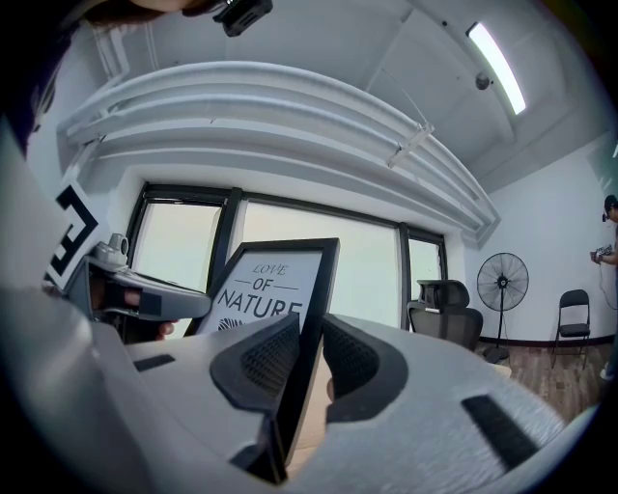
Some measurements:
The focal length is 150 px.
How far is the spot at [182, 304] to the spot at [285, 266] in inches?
4.2 inches.
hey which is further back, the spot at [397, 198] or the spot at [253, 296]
The spot at [397, 198].
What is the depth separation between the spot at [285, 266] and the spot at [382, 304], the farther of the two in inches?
43.2 inches.
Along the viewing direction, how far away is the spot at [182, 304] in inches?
3.9 inches.
